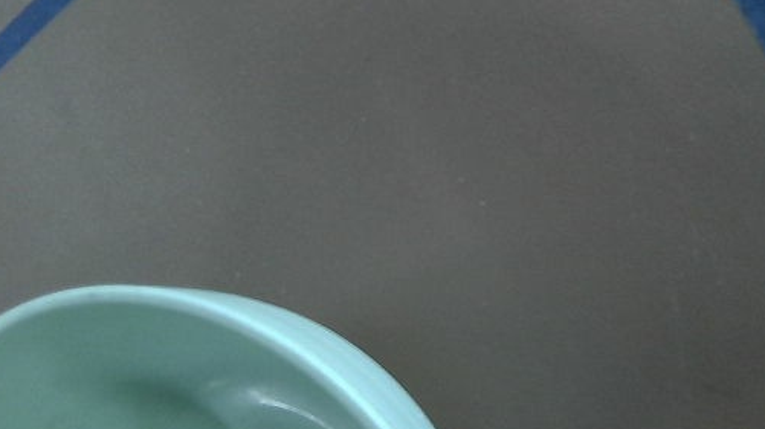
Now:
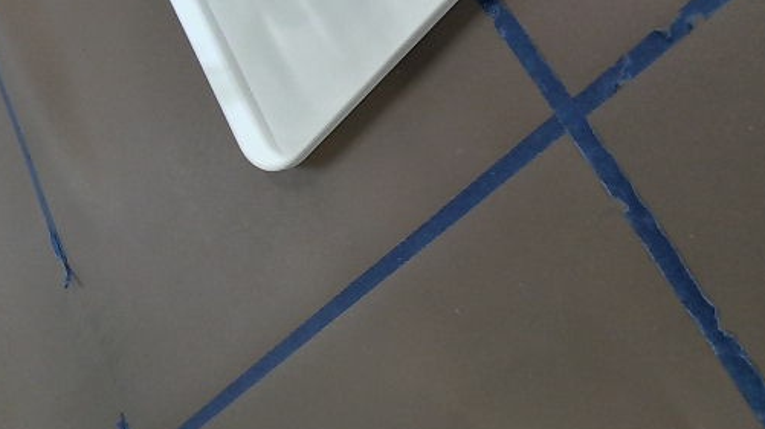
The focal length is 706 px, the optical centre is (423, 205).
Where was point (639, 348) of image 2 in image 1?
[587, 5]
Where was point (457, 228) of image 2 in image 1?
out of view
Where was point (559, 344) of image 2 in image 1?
[440, 15]
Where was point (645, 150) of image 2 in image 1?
out of view
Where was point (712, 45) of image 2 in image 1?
out of view
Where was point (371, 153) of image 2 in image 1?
out of view
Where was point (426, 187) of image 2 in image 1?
out of view
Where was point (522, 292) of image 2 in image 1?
out of view
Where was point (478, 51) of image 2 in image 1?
out of view
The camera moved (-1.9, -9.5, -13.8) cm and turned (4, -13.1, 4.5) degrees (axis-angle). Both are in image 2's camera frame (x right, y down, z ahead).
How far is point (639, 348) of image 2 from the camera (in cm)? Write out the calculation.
Same point in image 1: (587, 5)
Lens distortion: small
Without the rotation = (587, 5) rotated by (-4, 13.1, -4.5) degrees = (749, 24)
Shift in y = 24 − 348 = -324 px
Pixels from centre = 24 − 205 = -181 px
Depth = (focal length × move down − pixels from centre × move ahead) / shift = (706 × (-9.5) − (-181) × (-13.8)) / (-324) = (-6707 − 2497.8) / (-324) = -9204.8 / (-324) = 28.4 cm
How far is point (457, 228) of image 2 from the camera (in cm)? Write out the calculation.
Same point in image 1: out of view, so can't triangulate
Estimated depth ≈ 33.5 cm
